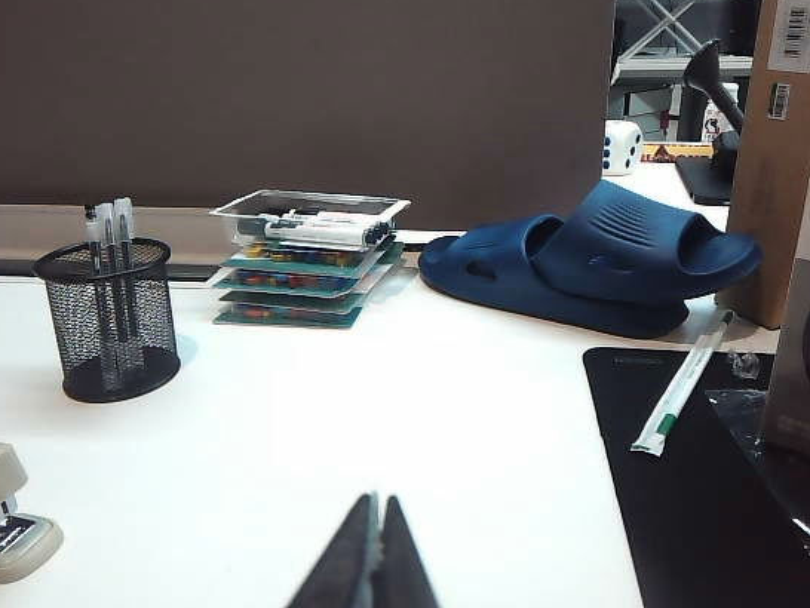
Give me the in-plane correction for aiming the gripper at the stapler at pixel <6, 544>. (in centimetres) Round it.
left 22, down 23
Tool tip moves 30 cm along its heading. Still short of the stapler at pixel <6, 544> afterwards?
no
